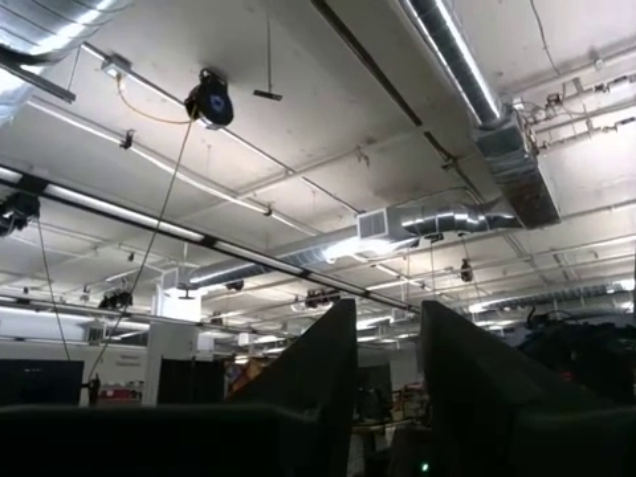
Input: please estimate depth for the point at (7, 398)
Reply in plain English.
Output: From the viewpoint of this photo, the point at (7, 398) is 267.9 cm away.
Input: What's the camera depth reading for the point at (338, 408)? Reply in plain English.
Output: The distance from the camera to the point at (338, 408) comes out to 6.9 cm.
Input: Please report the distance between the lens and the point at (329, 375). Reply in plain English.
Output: The image puts the point at (329, 375) at a depth of 6.7 cm.
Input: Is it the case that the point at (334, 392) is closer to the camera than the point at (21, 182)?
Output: yep
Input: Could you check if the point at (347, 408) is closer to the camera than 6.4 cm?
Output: nope
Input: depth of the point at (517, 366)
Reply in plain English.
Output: The camera sees the point at (517, 366) at a depth of 6.7 cm.
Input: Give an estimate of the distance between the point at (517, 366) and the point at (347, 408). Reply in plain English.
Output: The point at (347, 408) lies at a distance from the point at (517, 366) of about 3.3 cm.
